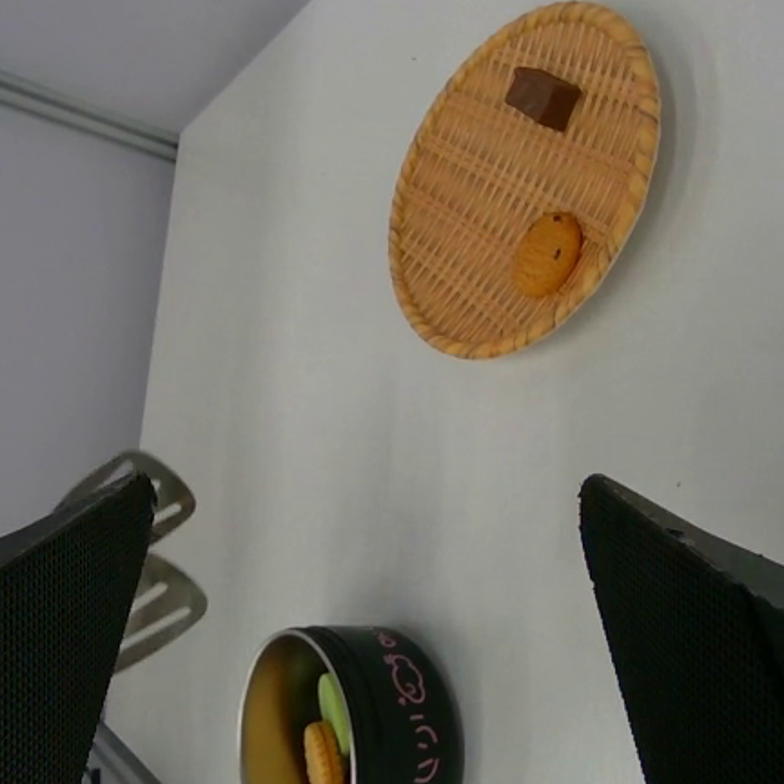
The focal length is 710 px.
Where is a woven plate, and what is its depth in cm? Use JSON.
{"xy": [485, 169], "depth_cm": 38.5}
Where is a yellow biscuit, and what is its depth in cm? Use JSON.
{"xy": [547, 254], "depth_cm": 32.3}
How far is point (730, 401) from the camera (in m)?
0.264
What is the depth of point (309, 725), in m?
0.385
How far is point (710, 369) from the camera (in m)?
0.273
